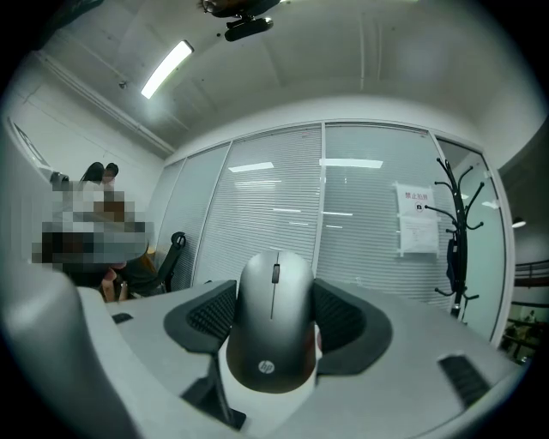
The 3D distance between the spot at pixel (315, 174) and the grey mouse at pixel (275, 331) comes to ninety-eight centimetres.
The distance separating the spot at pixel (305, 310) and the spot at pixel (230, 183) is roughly one hundred twenty-nine centimetres.
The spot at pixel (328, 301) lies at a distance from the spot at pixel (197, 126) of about three hundred eighteen centimetres.
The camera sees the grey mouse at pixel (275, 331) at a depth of seven centimetres.
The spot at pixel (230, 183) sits one hundred twenty-two centimetres from the camera.
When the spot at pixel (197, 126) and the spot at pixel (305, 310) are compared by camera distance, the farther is the spot at pixel (197, 126).
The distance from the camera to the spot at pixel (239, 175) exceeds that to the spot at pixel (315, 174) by twenty-nine centimetres.
